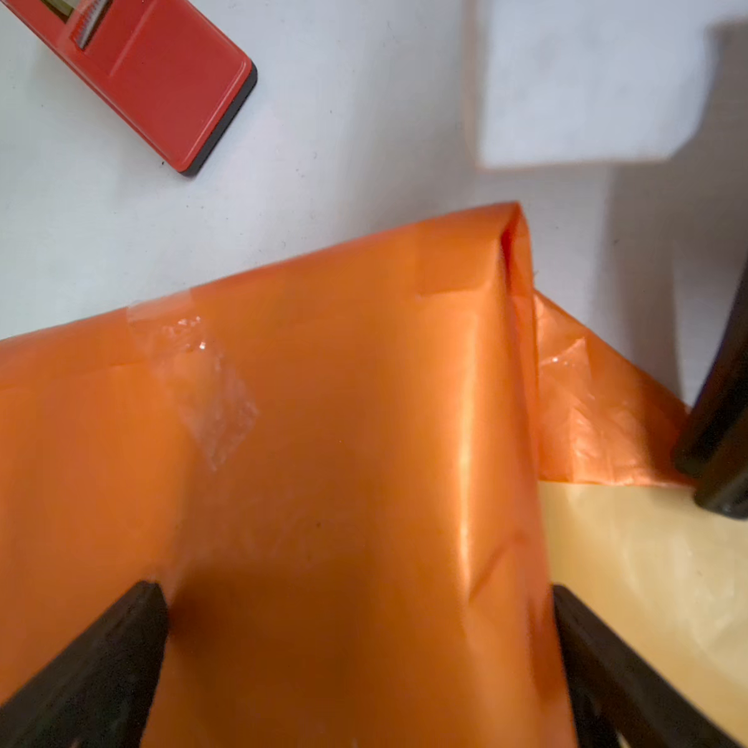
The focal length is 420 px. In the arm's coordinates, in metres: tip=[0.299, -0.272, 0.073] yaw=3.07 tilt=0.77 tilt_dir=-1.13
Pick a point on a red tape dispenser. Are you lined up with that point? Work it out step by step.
Red tape dispenser: pixel (158, 60)
Spot straight below the gripper: (349, 615)
Error right in the picture: about -0.093 m
Error up in the picture: about 0.186 m
Picture right, in the arm's axes = (cos(yaw), sin(yaw)) = (cos(3.07), sin(3.07)) = (-0.997, 0.072)
Picture up, in the arm's axes = (-sin(yaw), cos(yaw)) = (-0.072, -0.997)
Move = error right * picture right + error up * picture up = -0.093 * (-0.997, 0.072) + 0.186 * (-0.072, -0.997) = (0.079, -0.192) m
Target = tip + move = (0.299, -0.272) + (0.079, -0.192) = (0.378, -0.464) m
Length of the move = sqrt(0.079^2 + (-0.192)^2) = 0.208 m
Lined up (within 0.02 m)? 0.208 >= 0.02, so no
